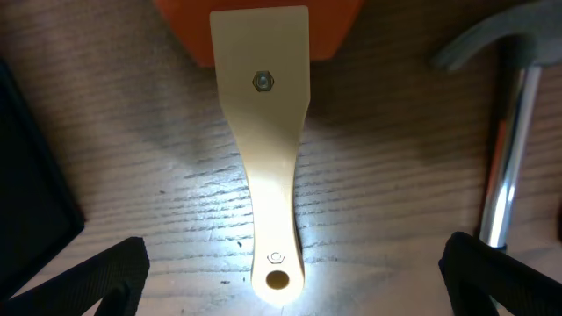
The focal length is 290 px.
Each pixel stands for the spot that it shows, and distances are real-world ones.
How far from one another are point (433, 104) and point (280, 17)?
0.075 meters

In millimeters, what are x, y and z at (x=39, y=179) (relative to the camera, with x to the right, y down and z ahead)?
(-105, 10, 124)

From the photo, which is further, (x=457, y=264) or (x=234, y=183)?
(x=234, y=183)

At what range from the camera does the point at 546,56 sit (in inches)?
4.04

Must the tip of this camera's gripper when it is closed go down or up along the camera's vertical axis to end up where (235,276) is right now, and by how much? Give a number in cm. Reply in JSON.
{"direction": "down", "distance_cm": 2.9}

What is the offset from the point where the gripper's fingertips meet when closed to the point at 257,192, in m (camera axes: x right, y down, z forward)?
(-0.008, -0.020, 0.023)

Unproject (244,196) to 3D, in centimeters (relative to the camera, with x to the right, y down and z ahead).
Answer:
(-1.6, 1.9, 13.5)

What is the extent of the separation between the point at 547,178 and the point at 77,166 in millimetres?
218

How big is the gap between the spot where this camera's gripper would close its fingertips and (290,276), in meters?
0.043

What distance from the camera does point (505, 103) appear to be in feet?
0.382

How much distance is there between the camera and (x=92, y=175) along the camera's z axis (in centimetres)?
13.3

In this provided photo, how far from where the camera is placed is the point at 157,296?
155 millimetres

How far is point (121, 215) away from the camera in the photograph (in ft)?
0.457

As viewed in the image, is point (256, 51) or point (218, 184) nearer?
point (256, 51)

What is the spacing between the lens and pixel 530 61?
4.12 inches

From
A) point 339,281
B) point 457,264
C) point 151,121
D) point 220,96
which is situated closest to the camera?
point 457,264

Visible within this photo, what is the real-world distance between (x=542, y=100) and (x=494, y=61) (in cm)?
2.9

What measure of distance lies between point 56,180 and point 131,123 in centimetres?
4.6

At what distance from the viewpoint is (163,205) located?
5.41 inches

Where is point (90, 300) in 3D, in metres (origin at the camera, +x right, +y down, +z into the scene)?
(-0.045, 0.034, 0.067)

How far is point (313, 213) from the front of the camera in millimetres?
138

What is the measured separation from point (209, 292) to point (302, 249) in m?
0.057

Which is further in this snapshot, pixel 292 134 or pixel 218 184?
pixel 218 184

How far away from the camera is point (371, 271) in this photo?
0.148 metres

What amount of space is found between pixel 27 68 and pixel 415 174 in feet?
0.573

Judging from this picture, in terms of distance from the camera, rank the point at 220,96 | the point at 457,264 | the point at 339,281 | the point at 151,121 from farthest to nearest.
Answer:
the point at 339,281 > the point at 151,121 > the point at 220,96 > the point at 457,264

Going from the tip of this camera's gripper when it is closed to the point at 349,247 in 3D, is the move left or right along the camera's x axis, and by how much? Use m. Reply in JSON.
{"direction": "right", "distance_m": 0.036}
